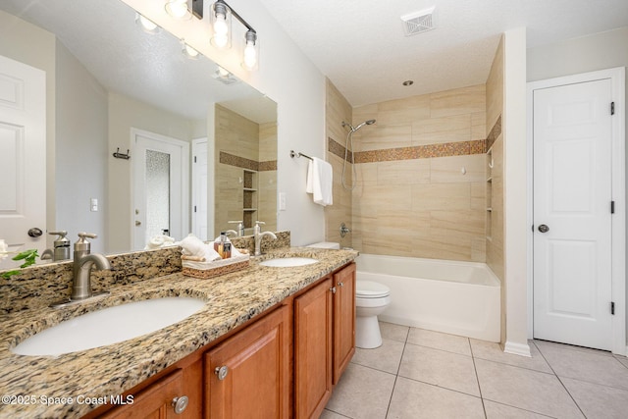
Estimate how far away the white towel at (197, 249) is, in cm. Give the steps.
Opposite edges: (180, 241), (218, 259)
Physical span ≈ 17.2 cm
Span in pixels = sqrt((218 - 180)^2 + (259 - 241)^2) = 42 px
Focal length ≈ 270 px
Depth = focal length * physical span / span in pixels = 270 * 17.2 / 42 = 110.6 cm
